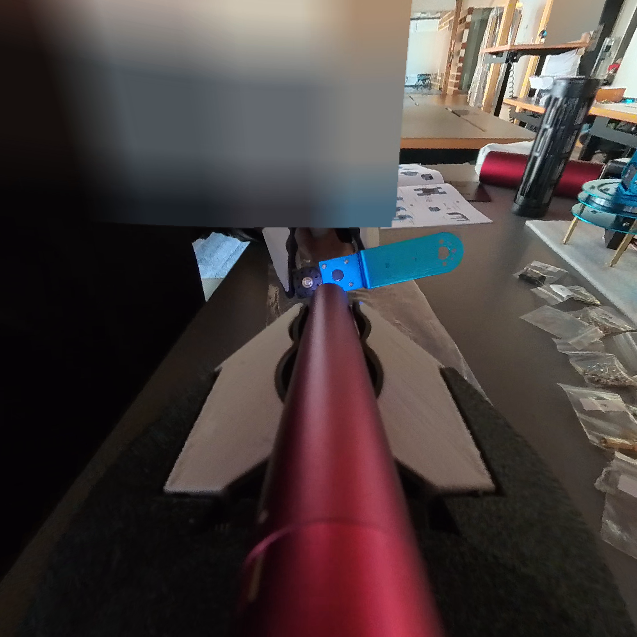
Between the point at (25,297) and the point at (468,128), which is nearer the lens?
the point at (25,297)
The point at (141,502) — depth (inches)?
approximately 2.4 in
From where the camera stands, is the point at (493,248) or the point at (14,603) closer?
the point at (14,603)
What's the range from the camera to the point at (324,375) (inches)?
approximately 2.9 in
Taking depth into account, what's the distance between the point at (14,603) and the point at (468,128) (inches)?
approximately 64.8 in
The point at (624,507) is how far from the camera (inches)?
approximately 6.5 in
